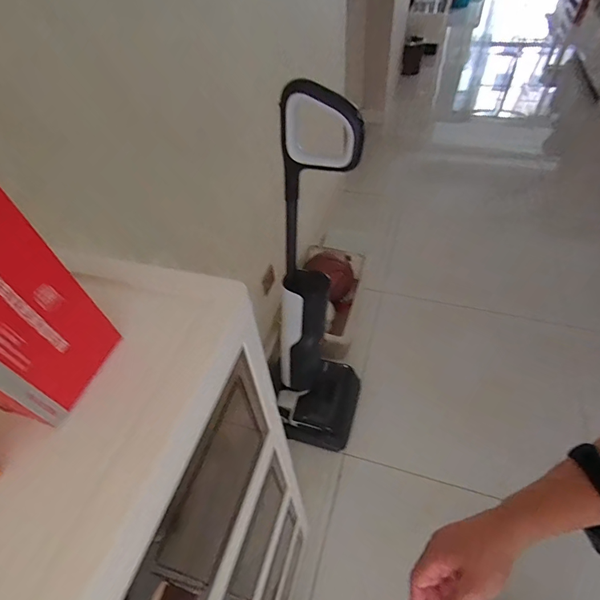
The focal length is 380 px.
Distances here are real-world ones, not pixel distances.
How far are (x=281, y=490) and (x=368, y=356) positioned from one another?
1.44 meters

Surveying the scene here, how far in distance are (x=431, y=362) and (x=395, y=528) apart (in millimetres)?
957

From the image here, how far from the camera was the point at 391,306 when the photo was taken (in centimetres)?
202.9

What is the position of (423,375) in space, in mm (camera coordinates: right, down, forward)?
(663, 406, 2030)

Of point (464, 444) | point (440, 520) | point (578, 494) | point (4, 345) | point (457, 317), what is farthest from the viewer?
point (457, 317)

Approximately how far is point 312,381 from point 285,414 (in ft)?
0.52

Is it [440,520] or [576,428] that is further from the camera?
[576,428]

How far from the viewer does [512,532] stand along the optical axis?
1.285 ft

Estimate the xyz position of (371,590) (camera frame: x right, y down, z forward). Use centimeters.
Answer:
(22.1, 89.9, 117.0)

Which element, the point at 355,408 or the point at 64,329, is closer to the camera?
the point at 64,329

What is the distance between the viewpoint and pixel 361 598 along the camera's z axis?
115.9 centimetres

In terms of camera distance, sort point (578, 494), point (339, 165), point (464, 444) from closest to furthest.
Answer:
point (578, 494) → point (339, 165) → point (464, 444)

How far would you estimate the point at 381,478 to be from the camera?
1340 mm

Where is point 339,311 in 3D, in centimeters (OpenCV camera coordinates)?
(19.5, 5.5, 185.7)

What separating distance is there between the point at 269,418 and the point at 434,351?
170.1 centimetres

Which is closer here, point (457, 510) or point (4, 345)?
point (4, 345)

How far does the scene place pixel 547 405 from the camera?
1.83 meters

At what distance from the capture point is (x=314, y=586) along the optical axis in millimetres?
1162

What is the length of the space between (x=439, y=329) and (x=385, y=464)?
35.18 inches

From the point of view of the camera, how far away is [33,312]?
0.25 metres

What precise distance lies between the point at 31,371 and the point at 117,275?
14.1 cm

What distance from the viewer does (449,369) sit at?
6.602 feet

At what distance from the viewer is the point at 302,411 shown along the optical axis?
4.501 feet
